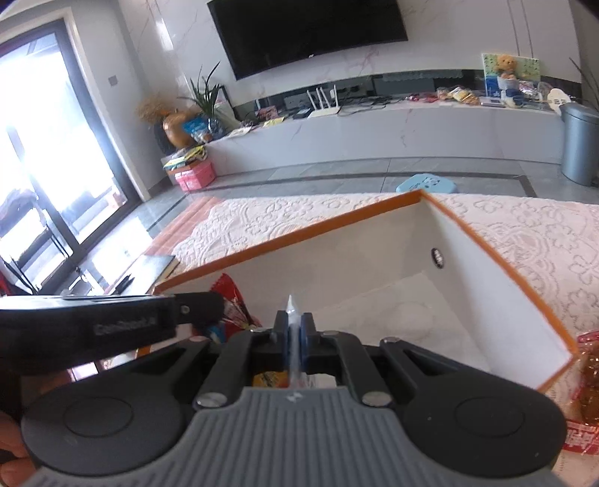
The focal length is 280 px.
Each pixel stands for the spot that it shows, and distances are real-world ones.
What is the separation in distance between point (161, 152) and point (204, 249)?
251.5cm

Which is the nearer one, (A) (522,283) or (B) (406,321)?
(A) (522,283)

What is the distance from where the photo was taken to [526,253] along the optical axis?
287 mm

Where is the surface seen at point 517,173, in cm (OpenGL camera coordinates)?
(113.4, 40.4, -106.7)

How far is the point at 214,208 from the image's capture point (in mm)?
668

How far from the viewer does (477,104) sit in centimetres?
112.4

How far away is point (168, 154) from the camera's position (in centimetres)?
234.1

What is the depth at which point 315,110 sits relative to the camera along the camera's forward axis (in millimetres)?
1666

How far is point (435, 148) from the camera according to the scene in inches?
54.04

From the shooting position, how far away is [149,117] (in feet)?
6.893

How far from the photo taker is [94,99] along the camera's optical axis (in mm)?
1785

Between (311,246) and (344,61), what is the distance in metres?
1.688

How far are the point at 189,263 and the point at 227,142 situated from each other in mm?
1691

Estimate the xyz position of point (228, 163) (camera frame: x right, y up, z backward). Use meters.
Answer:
(-0.529, 0.688, -2.084)

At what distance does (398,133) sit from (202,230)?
129.5 cm

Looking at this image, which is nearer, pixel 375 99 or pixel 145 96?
pixel 375 99

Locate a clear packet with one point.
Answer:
(294, 348)

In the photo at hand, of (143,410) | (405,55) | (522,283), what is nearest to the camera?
(143,410)
